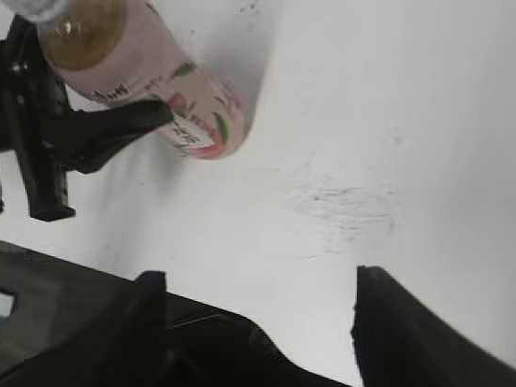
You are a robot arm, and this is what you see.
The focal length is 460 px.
fingertip-to-bottle @ x=142, y=66 distance: 0.173 m
